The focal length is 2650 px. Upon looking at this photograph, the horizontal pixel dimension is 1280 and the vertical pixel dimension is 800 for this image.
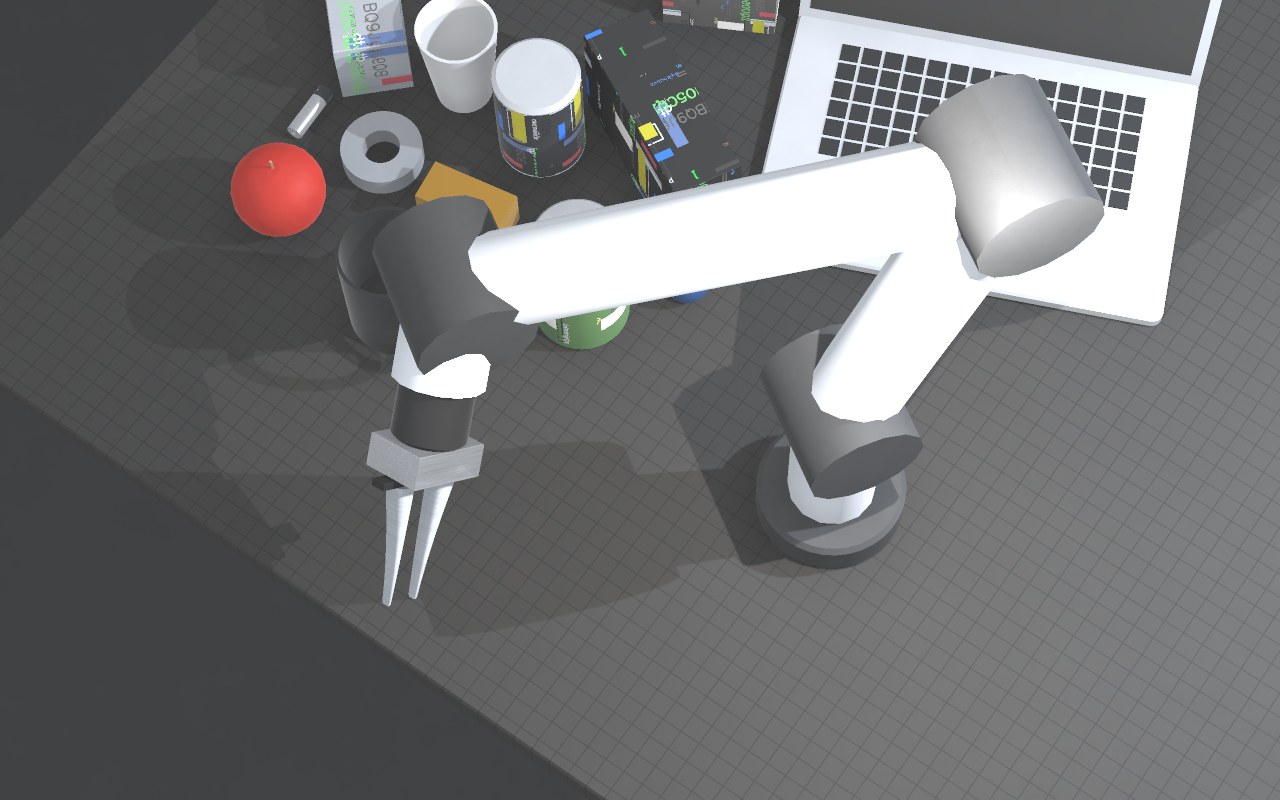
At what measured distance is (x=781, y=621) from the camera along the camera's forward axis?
2080 millimetres

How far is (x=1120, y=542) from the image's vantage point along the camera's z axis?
210.3cm

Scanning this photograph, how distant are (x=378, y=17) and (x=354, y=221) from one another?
21.5 cm

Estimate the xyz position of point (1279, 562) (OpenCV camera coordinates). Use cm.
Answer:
(50.6, 12.9, 209.4)

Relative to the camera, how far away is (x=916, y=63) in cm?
227.7

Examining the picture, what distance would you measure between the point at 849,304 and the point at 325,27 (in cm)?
52.7

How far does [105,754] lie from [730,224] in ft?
4.804

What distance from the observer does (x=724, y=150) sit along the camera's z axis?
213.9 centimetres

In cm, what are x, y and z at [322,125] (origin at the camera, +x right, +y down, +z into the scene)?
(-27.3, -23.6, 227.6)

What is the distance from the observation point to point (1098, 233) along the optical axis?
86.86 inches

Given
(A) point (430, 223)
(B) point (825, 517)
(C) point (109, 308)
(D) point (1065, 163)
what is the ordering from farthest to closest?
(C) point (109, 308) > (B) point (825, 517) > (A) point (430, 223) > (D) point (1065, 163)

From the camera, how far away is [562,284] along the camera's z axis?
1.812m

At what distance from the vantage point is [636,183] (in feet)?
7.352

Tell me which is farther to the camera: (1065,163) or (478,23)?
(478,23)

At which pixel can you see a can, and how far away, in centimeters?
(539, 107), 215.2 centimeters

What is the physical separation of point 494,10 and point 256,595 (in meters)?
0.966

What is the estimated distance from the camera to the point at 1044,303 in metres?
2.186

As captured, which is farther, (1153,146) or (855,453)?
(1153,146)
